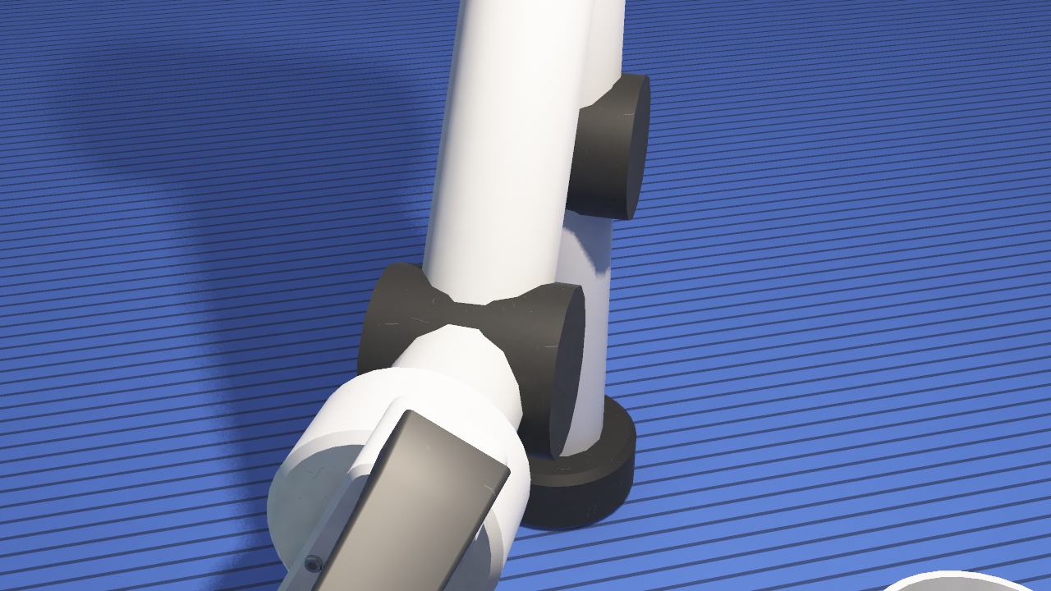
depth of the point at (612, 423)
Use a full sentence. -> The z-distance from the camera to the point at (612, 423) is 0.647 metres.
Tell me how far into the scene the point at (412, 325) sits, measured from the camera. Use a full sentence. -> Relative to the camera, the point at (412, 325) sits at a depth of 0.435 metres.
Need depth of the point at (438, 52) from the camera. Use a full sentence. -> The point at (438, 52) appears at a camera distance of 1.164 metres.
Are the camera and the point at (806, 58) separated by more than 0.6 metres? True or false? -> True.
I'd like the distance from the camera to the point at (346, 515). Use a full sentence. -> The point at (346, 515) lies at roughly 0.312 metres from the camera.
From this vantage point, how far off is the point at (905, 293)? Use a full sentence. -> From the lens, the point at (905, 293) is about 0.818 metres away.
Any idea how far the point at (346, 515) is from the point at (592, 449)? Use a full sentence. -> Measured in 3D, the distance from the point at (346, 515) to the point at (592, 449) is 0.328 metres.
